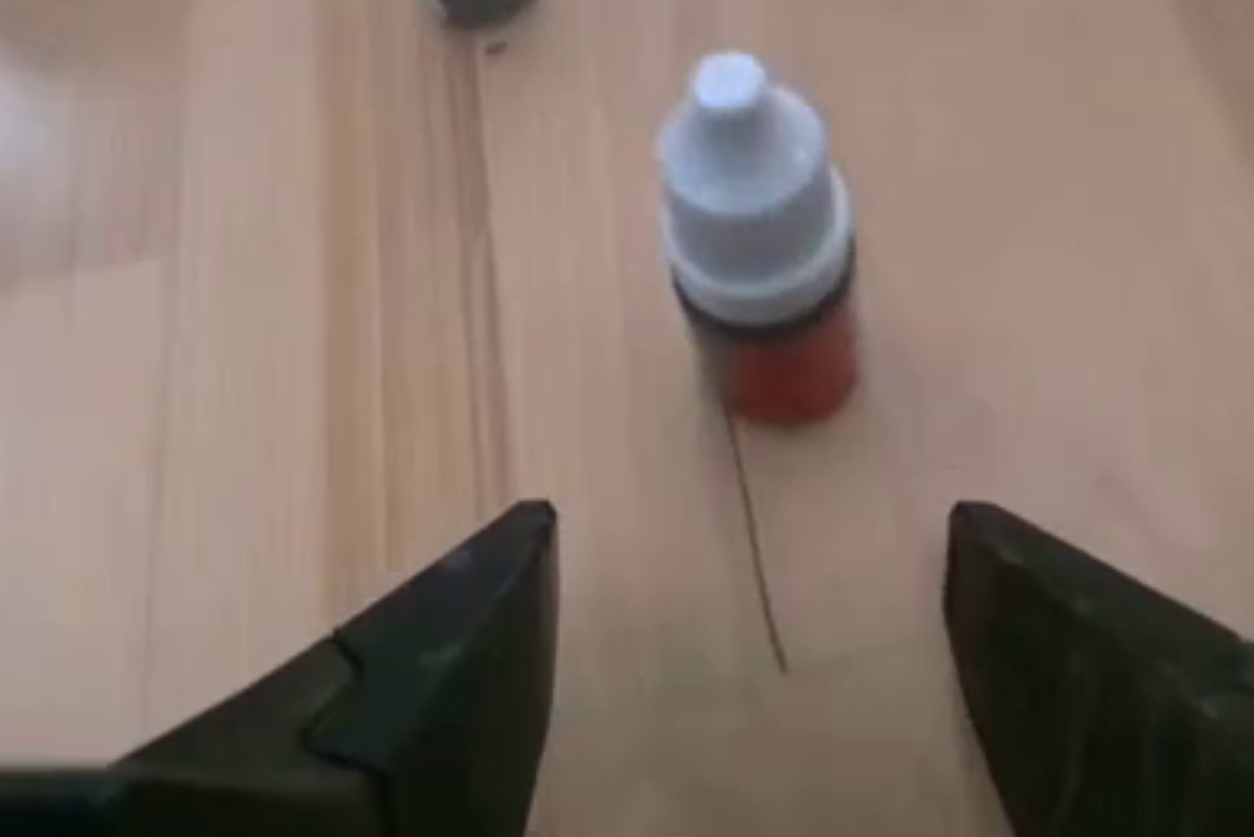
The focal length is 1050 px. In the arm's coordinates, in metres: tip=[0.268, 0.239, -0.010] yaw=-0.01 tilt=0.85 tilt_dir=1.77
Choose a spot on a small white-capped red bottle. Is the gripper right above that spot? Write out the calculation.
Small white-capped red bottle: pixel (757, 250)
Going straight down, the gripper lands at: (775, 558)
Offset right in the picture ≈ 0.004 m
Offset up in the picture ≈ 0.016 m
Picture right, in the arm's axes = (cos(yaw), sin(yaw)) = (cos(-0.01), sin(-0.01)) = (1.000, -0.010)
Picture up, in the arm's axes = (-sin(yaw), cos(yaw)) = (0.010, 1.000)
Move = offset right × picture right + offset up × picture up = 0.004 × (1.000, -0.010) + 0.016 × (0.010, 1.000) = (0.004, 0.016) m
New position = tip + move = (0.268, 0.239) + (0.004, 0.016) = (0.272, 0.255) m
Length of the move = √(0.004² + 0.016²) = 0.016 m
Lined up (within 0.02 m)? 0.016 < 0.02, so yes
